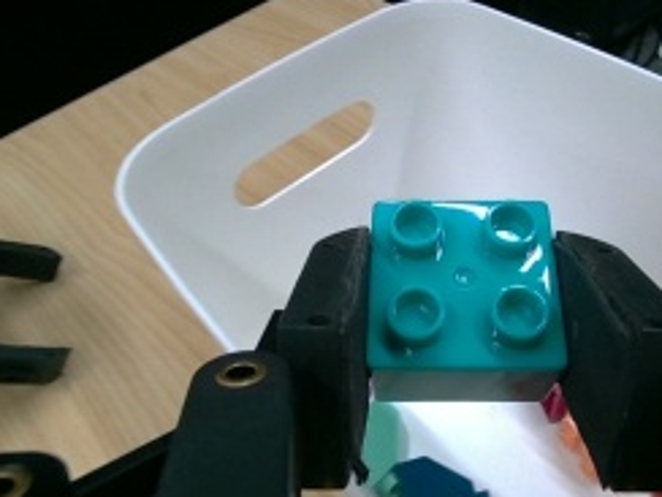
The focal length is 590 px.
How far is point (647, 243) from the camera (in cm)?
27.2
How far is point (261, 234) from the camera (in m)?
0.29
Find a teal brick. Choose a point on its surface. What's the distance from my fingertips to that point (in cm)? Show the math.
Where the fingertips would meet: pixel (460, 295), depth: about 11.2 cm
Teal brick: pixel (465, 308), depth: about 9.8 cm
Forward = object depth - fingertip depth = 9.8 - 11.2 = -1.4 cm
Right of the fingertips: about 0.0 cm
Down from the fingertips: about 0.1 cm
Distance = sqrt(forward^2 + right^2 + down^2) = sqrt((-1.4)^2 + 0.0^2 + 0.1^2) = 1.4 cm
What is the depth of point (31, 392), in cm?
33.0
